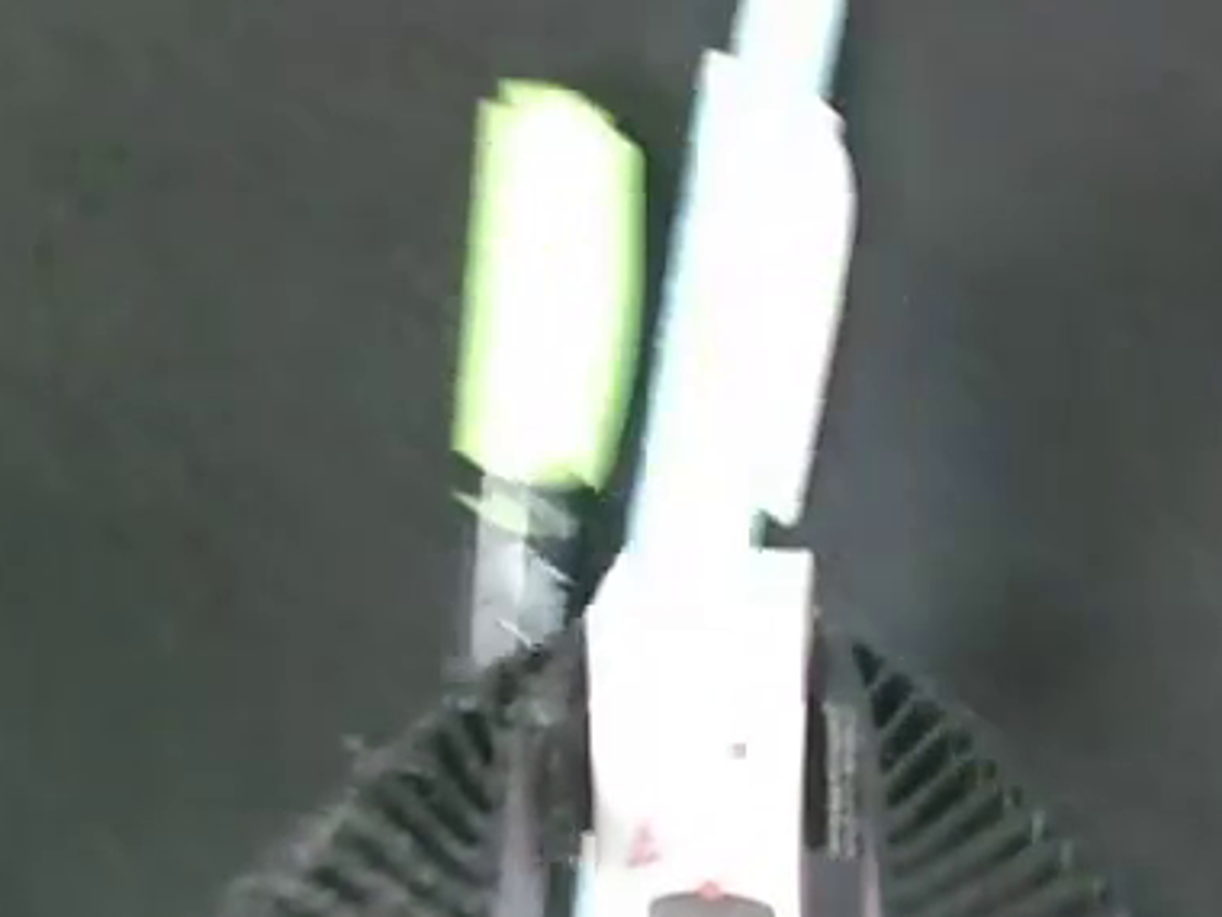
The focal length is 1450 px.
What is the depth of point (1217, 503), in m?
0.172
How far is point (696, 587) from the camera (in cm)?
12.5
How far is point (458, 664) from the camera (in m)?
0.179
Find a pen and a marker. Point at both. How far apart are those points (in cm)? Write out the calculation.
Pen: pixel (741, 310), depth ≈ 15.9 cm
Marker: pixel (548, 278), depth ≈ 15.5 cm
Offset across the image ≈ 2.1 cm
Depth offset = 15.9 − 15.5 = 0.4 cm
Distance = √(offset across the image² + depth offset²) = √(2.1² + 0.4²) = 2.1 cm
